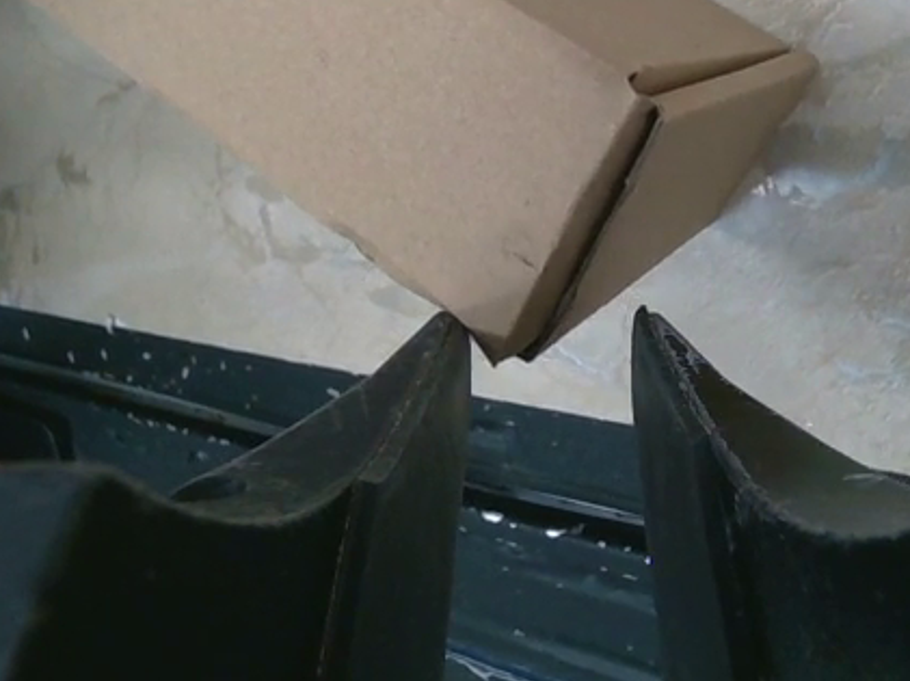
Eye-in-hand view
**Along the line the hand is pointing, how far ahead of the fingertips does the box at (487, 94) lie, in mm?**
approximately 16 millimetres

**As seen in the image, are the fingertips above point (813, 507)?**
yes

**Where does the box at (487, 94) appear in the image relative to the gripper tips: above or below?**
above

